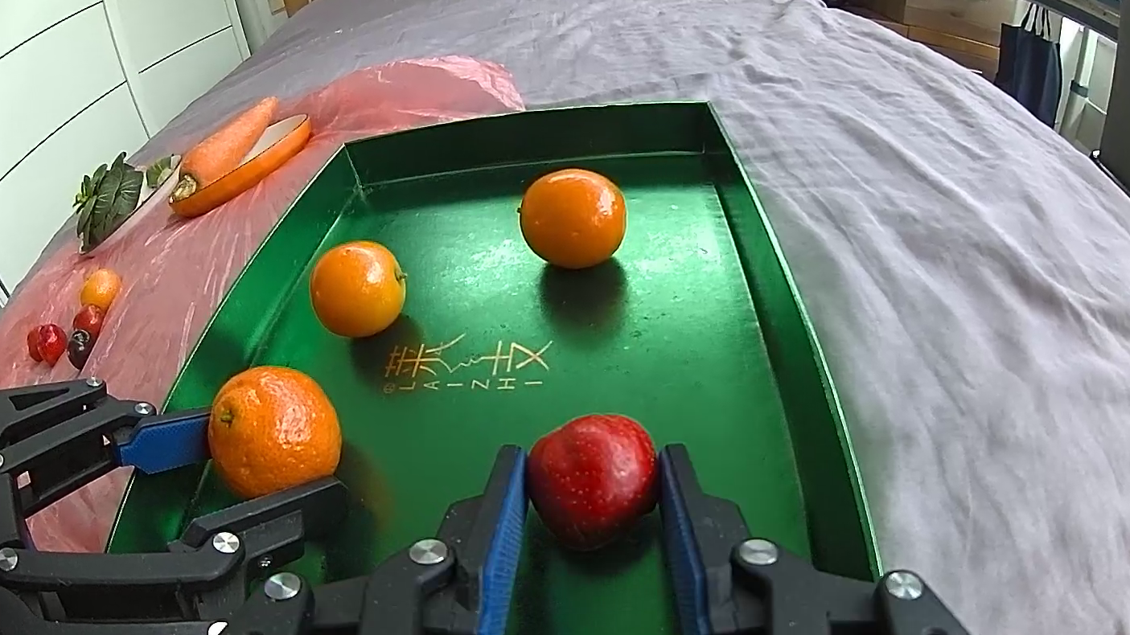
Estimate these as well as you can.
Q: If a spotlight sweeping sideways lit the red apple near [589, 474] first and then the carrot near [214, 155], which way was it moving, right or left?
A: left
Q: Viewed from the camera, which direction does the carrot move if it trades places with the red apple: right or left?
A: right
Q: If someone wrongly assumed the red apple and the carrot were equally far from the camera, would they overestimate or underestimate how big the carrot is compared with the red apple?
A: underestimate
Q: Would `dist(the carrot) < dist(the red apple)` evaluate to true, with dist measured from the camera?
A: no
